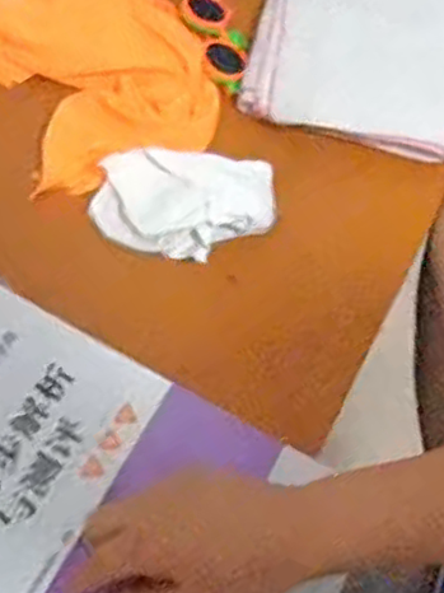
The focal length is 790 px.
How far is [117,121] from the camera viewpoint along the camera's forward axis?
629mm

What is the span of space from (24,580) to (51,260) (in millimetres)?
234

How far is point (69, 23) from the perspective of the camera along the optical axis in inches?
26.09

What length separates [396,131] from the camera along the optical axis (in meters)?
0.629

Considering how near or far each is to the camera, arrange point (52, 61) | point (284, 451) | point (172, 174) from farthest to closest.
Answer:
1. point (52, 61)
2. point (172, 174)
3. point (284, 451)

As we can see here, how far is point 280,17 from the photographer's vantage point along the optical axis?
0.662 metres

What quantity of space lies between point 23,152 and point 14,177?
0.072ft

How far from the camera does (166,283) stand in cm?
60.0

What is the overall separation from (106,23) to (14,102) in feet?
0.342

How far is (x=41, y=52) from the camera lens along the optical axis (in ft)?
2.144

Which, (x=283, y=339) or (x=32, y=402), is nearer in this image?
(x=32, y=402)

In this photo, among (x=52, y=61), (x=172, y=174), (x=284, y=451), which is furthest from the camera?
(x=52, y=61)

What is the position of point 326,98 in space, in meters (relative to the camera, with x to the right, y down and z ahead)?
(0.084, -0.159, 0.628)

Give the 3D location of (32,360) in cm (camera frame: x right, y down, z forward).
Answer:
(-12.2, 4.1, 52.1)

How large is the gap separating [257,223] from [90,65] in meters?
0.200

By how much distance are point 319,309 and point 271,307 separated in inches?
1.50

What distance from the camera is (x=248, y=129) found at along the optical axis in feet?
2.072

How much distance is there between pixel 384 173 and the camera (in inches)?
24.62

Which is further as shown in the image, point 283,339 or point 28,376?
point 283,339

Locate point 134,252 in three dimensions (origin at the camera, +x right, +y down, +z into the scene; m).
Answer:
(-0.066, -0.033, 0.599)

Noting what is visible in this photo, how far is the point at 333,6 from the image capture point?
641mm

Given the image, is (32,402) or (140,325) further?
(140,325)

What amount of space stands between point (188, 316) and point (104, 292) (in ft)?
0.217
